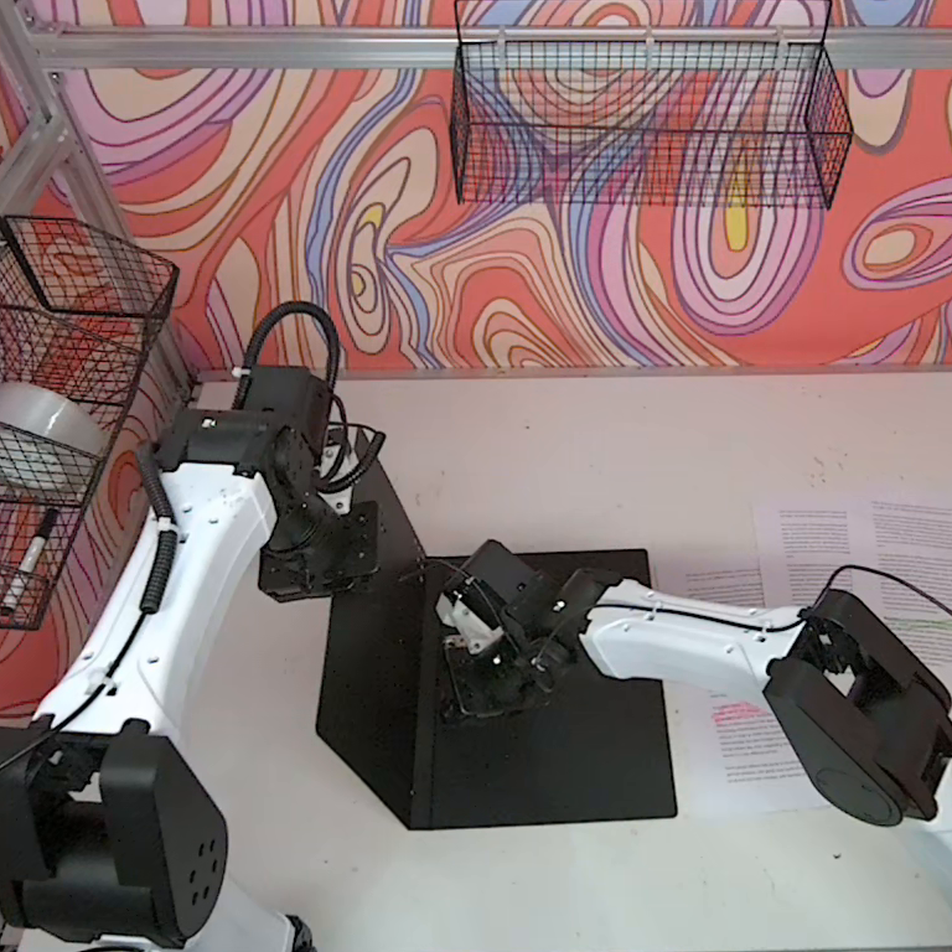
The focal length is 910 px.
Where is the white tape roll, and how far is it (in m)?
(45, 412), 0.752 m
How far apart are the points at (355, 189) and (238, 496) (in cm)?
63.1
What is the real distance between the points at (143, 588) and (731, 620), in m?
0.367
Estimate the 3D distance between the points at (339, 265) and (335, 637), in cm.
58.9
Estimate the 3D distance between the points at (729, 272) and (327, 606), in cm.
69.2
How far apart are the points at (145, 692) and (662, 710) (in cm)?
58.1
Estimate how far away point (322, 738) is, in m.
0.677
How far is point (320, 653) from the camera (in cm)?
70.7
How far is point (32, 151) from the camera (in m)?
0.908
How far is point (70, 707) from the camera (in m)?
0.444
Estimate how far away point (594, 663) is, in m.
0.705
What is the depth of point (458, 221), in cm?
110.5
